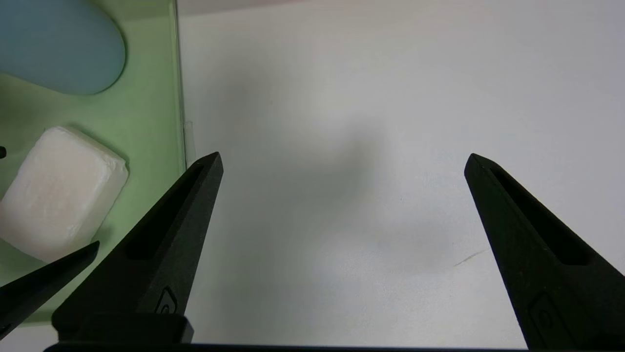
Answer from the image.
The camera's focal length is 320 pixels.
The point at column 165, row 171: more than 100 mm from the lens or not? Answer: Yes
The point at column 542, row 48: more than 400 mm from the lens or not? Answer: No
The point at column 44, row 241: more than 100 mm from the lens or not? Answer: Yes
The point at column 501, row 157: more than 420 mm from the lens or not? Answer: No
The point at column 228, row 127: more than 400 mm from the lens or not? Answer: No
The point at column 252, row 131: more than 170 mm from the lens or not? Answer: Yes
